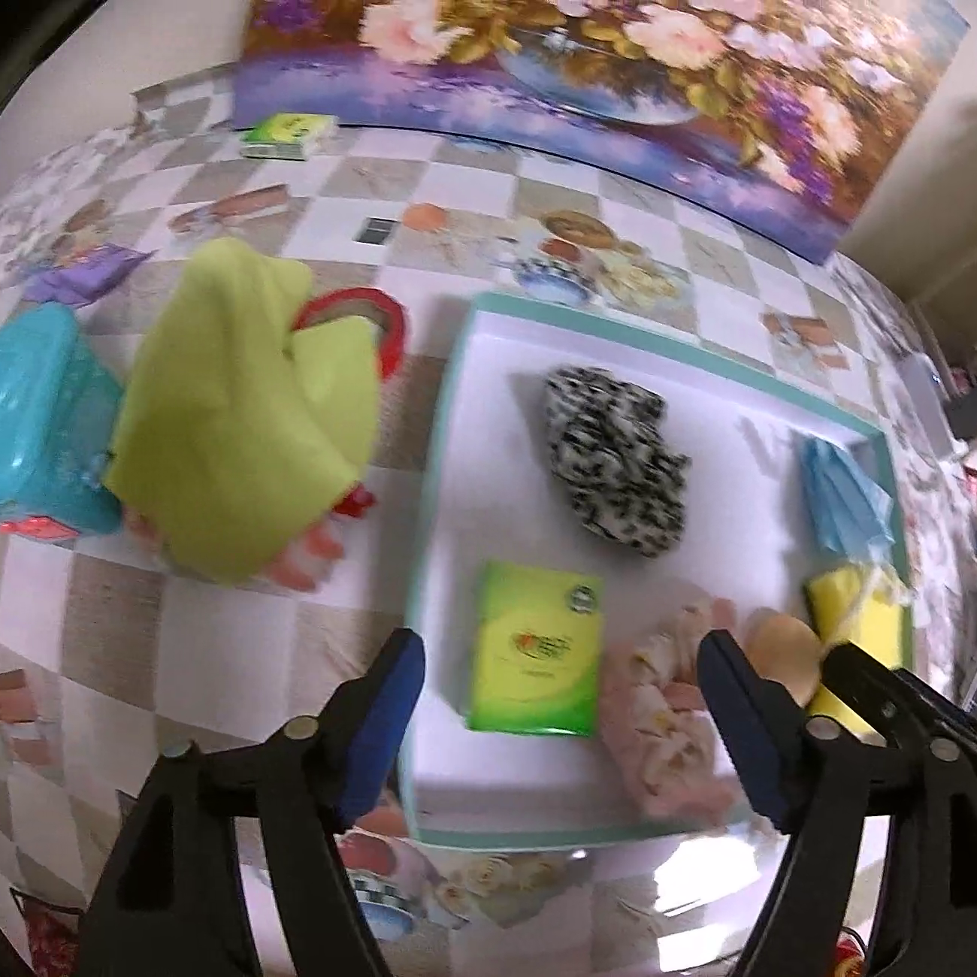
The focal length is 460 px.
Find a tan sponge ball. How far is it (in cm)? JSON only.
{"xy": [782, 651], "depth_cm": 20.9}
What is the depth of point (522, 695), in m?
0.16
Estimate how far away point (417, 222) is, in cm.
23.8
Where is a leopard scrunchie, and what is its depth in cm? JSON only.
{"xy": [617, 470], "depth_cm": 18.6}
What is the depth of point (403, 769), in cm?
13.8
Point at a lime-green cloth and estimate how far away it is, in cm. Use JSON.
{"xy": [237, 429], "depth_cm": 13.3}
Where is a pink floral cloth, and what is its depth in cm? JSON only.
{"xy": [673, 722], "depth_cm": 16.6}
